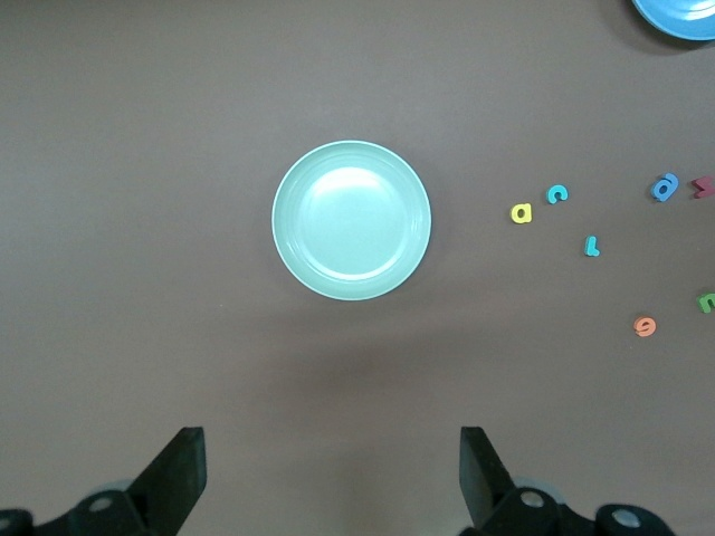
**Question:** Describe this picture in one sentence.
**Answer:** A pale green plate sits on a grey-brown surface with small colourful letter shapes to its right, part of a blue dish in the top right corner, and two dark gripper fingers at the bottom.

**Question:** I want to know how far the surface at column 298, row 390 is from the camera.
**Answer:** 23.6 inches.

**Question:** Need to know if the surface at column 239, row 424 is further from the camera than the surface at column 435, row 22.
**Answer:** Yes.

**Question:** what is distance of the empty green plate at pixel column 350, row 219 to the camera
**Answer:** 21.9 inches.

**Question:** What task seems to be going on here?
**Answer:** Probably moving small letters onto a plate

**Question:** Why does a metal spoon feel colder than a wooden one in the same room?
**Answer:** Metal conducts heat away from your hand faster than wood does.

